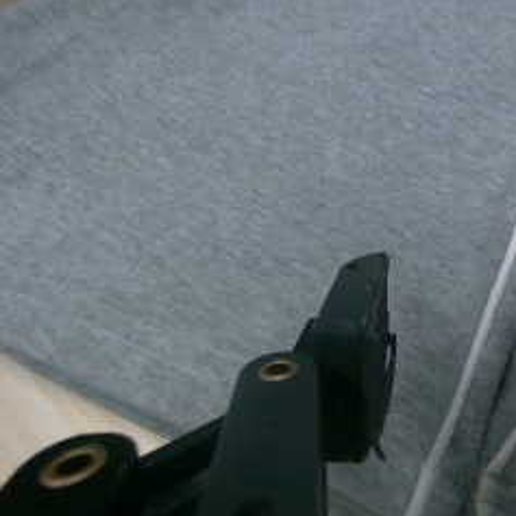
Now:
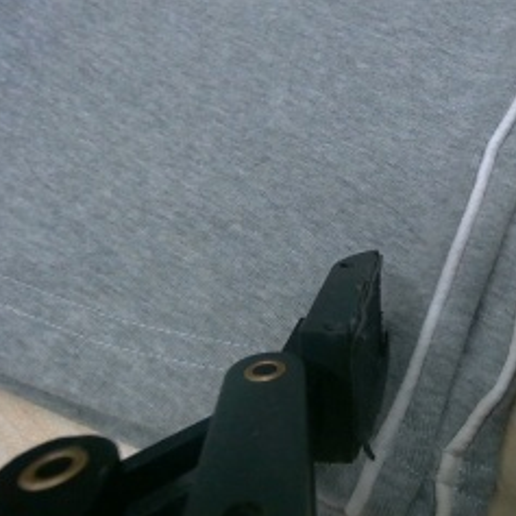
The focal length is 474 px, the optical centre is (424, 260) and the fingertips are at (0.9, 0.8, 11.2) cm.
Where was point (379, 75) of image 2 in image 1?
[423, 133]
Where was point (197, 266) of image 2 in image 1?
[261, 298]
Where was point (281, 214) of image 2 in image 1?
[336, 255]
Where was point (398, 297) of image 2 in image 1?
[440, 330]
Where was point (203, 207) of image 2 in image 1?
[267, 247]
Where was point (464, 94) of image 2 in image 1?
[499, 153]
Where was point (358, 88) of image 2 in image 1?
[404, 144]
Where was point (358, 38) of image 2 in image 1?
[404, 99]
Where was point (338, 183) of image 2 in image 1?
[386, 230]
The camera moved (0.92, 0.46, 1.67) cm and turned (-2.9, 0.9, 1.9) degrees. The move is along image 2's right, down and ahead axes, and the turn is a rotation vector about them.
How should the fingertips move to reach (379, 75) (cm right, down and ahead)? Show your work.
Match in image 1: (423, 133)
Lens distortion: small
Without the rotation = (423, 133) rotated by (2.9, -0.9, -1.9) degrees = (411, 107)
Disparity in x = 411 - 379 = 32 px
Pixels from centre = 411 - 424 = -13 px
Depth = (focal length * move right - pixels from centre * move ahead) / disparity = (474 * 0.92 - (-13) * 1.67) / 32 = (436.08 - (-21.71)) / 32 = 457.79 / 32 = 14.3 cm
Right of the camera = (x - centre x) * depth / focal length = (379 - 424) * 14.3 / 474 = -1.4 cm
Down from the camera = (y - centre y) * depth / focal length = (75 - 260) * 14.3 / 474 = -5.6 cm
From the fingertips = (right, down, depth) - fingertips = (-1.4, -5.6, 14.3) - (0.9, 0.8, 11.2) = (-2.3, -6.4, 3.1) cm
Would closing now pinch that exact spot? no
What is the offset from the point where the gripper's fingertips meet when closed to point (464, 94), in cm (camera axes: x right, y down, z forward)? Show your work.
Match in image 1: (499, 153)
Lens distortion: small
Without the rotation = (499, 153) rotated by (2.9, -0.9, -1.9) degrees = (488, 125)
Disparity in y = 125 - 94 = 31 px
Pixels from centre = 125 - 260 = -135 px
Depth = (focal length * move down - pixels from centre * move ahead) / disparity = (474 * 0.46 - (-135) * 1.67) / 31 = (218.04 - (-225.45)) / 31 = 443.49 / 31 = 14.3 cm
Right of the camera = (x - centre x) * depth / focal length = (464 - 424) * 14.3 / 474 = 1.2 cm
Down from the camera = (y - centre y) * depth / focal length = (94 - 260) * 14.3 / 474 = -5.0 cm
From the fingertips = (right, down, depth) - fingertips = (1.2, -5.0, 14.3) - (0.9, 0.8, 11.2) = (0.3, -5.8, 3.1) cm
Would closing now pinch that exact spot? no
